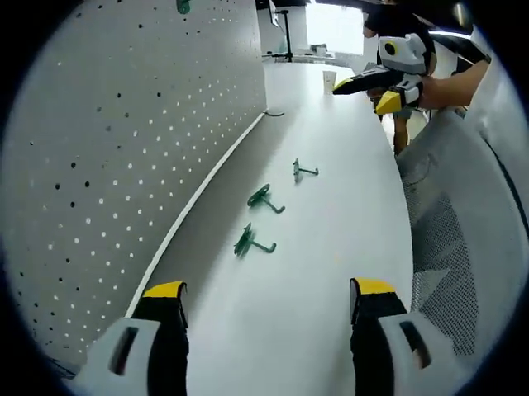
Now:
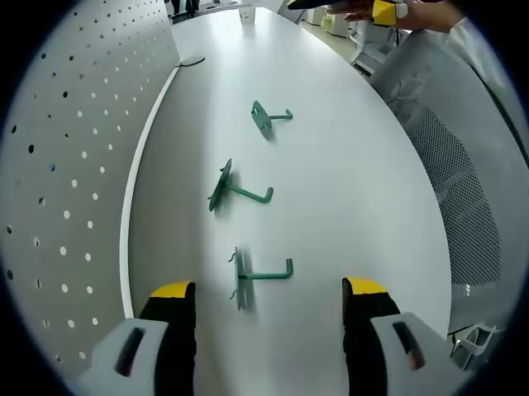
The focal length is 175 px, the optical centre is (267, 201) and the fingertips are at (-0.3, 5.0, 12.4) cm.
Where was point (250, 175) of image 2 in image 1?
[277, 198]
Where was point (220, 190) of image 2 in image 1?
[257, 198]
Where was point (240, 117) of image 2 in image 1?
[285, 164]
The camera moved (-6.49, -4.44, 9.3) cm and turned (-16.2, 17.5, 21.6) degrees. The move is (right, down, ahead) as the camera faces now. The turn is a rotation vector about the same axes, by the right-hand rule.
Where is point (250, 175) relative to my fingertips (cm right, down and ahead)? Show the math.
Match in image 1: (277, 198)
Lens distortion: small
Without the rotation = (277, 198) rotated by (16.2, -17.5, -21.6) degrees = (211, 154)
Disparity in x = 211 − 250 = -39 px
Pixels from centre = 211 − 267 = -56 px
Depth = (focal length × move right − pixels from centre × move ahead) / disparity = (175 × (-6.49) − (-56) × 9.3) / (-39) = (-1135.75 − (-520.8)) / (-39) = -614.95 / (-39) = 15.8 cm
Right of the camera = (x − centre x) × depth / focal length = (250 − 267) × 15.8 / 175 = -1.5 cm
Down from the camera = (y − centre y) × depth / focal length = (175 − 201) × 15.8 / 175 = -2.3 cm
Offset = (right, down, depth) − fingertips = (-1.5, -2.3, 15.8) − (-0.3, 5.0, 12.4) = (-1.2, -7.3, 3.4) cm
Between the fingers? no
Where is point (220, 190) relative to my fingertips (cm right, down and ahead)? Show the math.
Match in image 1: (257, 198)
Lens distortion: small
Without the rotation = (257, 198) rotated by (16.2, -17.5, -21.6) degrees = (189, 161)
Disparity in x = 189 − 220 = -31 px
Pixels from centre = 189 − 267 = -78 px
Depth = (focal length × move right − pixels from centre × move ahead) / disparity = (175 × (-6.49) − (-78) × 9.3) / (-31) = (-1135.75 − (-725.4)) / (-31) = -410.35 / (-31) = 13.2 cm
Right of the camera = (x − centre x) × depth / focal length = (220 − 267) × 13.2 / 175 = -3.5 cm
Down from the camera = (y − centre y) × depth / focal length = (190 − 201) × 13.2 / 175 = -0.8 cm
Offset = (right, down, depth) − fingertips = (-3.5, -0.8, 13.2) − (-0.3, 5.0, 12.4) = (-3.2, -5.8, 0.8) cm
Between the fingers? no
